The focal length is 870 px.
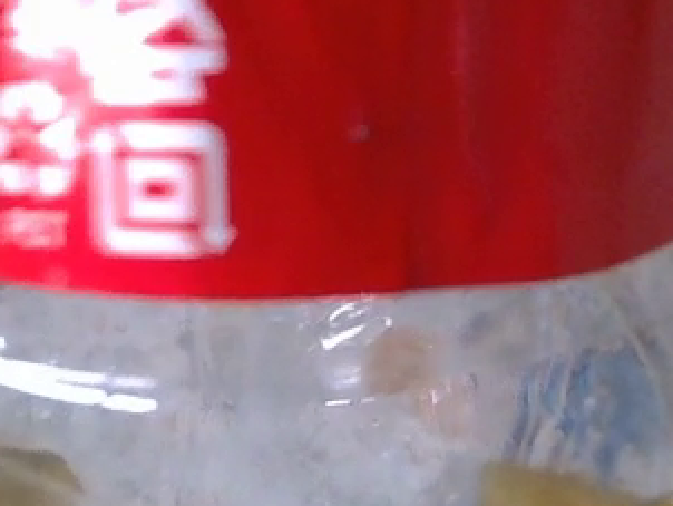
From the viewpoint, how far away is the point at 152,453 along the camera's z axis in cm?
5.3

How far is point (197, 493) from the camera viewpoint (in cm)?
5.2

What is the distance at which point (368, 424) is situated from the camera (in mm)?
53

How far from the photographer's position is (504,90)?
0.163 feet

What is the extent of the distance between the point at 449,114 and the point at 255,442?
22 millimetres

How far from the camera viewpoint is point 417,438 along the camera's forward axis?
5.3cm

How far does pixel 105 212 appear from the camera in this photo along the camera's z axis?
0.047 metres

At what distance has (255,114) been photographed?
0.045 meters

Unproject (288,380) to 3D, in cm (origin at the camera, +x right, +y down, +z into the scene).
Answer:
(-0.3, 0.7, 5.2)

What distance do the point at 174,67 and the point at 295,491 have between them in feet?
0.084

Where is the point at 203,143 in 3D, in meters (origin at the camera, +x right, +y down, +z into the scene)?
(-0.007, -0.006, 0.045)

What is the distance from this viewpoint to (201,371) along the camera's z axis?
5.2 cm

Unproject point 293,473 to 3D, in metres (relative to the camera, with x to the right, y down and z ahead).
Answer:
(-0.003, 0.013, 0.052)

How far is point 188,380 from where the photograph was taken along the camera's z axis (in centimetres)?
5.2
